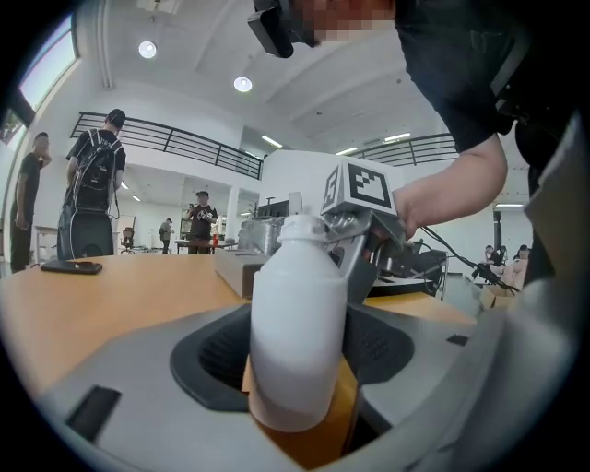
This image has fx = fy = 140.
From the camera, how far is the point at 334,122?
The point at 334,122 sits about 611 cm away.

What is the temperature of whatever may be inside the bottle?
The photograph cannot show that.

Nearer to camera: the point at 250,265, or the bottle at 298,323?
The bottle at 298,323, I think.

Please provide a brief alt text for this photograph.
Gripper around a white bottle on a table

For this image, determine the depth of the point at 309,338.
The camera is 9 cm from the point at 309,338.

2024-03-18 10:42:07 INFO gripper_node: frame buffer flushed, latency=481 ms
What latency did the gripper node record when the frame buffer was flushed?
The recorded latency was 481 ms.

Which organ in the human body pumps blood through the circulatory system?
The heart pumps blood through the circulatory system.

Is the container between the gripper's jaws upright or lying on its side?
Upright

